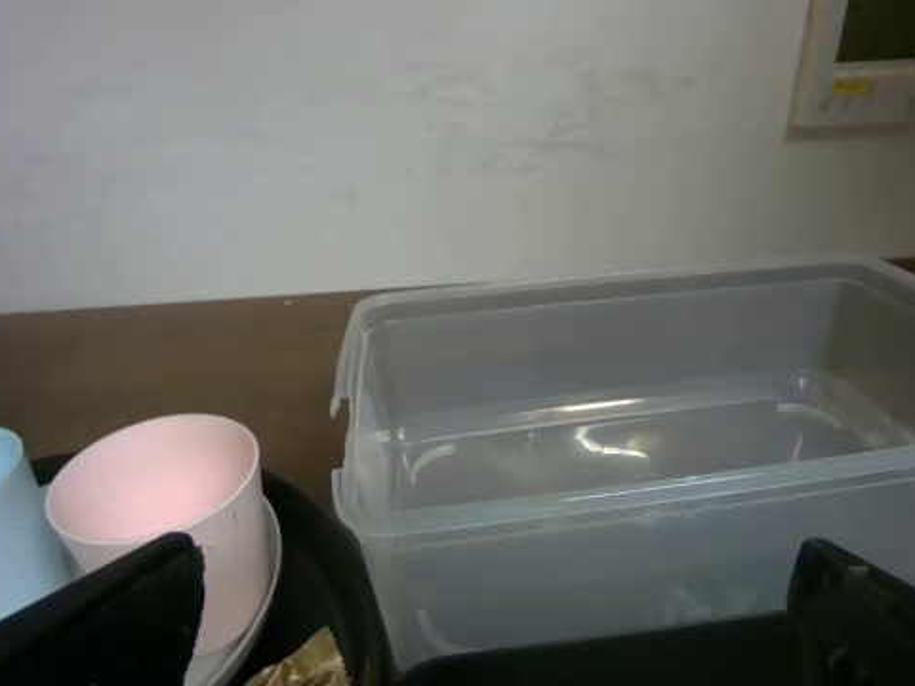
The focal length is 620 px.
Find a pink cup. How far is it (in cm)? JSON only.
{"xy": [164, 477], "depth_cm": 27.6}
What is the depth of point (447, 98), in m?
0.553
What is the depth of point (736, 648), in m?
0.237
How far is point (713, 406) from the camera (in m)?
0.424
